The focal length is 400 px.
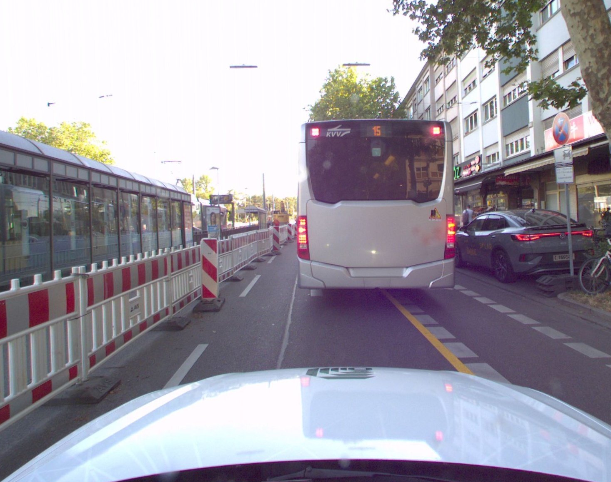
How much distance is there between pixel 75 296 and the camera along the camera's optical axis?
3699 millimetres

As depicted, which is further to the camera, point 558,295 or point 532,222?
point 532,222

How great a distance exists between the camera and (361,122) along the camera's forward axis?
629 centimetres

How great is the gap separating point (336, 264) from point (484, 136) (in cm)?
2272

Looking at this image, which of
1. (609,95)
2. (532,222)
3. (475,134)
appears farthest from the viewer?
(475,134)

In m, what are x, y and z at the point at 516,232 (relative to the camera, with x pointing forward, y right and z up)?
(8.18, 4.45, 0.18)

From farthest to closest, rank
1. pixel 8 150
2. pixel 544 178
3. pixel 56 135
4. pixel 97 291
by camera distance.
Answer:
1. pixel 56 135
2. pixel 544 178
3. pixel 8 150
4. pixel 97 291

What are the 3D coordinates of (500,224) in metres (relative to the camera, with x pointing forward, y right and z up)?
(9.00, 4.53, 0.38)

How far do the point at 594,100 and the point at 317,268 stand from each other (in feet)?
15.6

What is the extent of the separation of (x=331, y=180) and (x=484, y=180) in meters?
16.9

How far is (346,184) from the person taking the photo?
621 centimetres

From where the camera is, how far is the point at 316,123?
20.8ft

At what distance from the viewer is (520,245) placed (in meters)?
8.07

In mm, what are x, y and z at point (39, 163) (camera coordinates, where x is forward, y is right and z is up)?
(7244, -4540, 1336)

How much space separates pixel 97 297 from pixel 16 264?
1.01 metres

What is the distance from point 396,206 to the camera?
619 centimetres

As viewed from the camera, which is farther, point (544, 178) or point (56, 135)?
point (56, 135)

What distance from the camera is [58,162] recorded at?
310 inches

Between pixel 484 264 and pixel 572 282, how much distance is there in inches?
112

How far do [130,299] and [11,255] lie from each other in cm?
189

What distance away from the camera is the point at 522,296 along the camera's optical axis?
7.38 m

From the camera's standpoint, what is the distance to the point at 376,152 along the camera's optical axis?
6.19 meters
